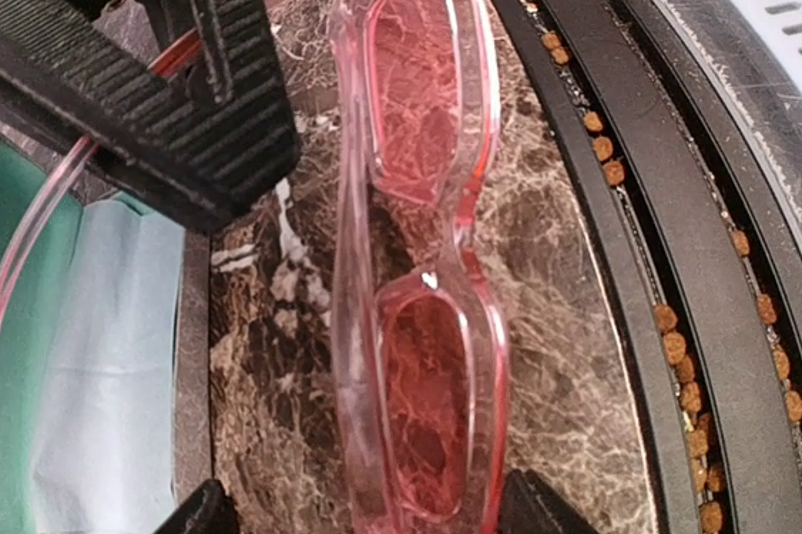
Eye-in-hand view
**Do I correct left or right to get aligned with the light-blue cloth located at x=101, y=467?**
Left, judging by the image.

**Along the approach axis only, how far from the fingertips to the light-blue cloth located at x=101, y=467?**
Close to 4.3 centimetres.

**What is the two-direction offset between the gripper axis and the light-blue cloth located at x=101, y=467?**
Move the gripper 10.0 centimetres left and 5.3 centimetres down.

